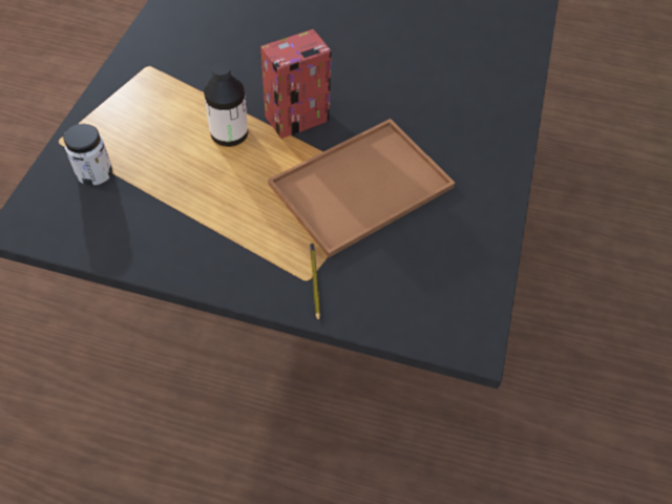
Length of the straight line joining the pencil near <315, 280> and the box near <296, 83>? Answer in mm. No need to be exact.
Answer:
342 mm
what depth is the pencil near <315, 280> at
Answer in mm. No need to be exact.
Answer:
1080 mm
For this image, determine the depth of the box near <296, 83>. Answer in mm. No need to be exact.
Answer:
1168 mm
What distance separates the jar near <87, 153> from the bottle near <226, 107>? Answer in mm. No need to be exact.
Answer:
236 mm
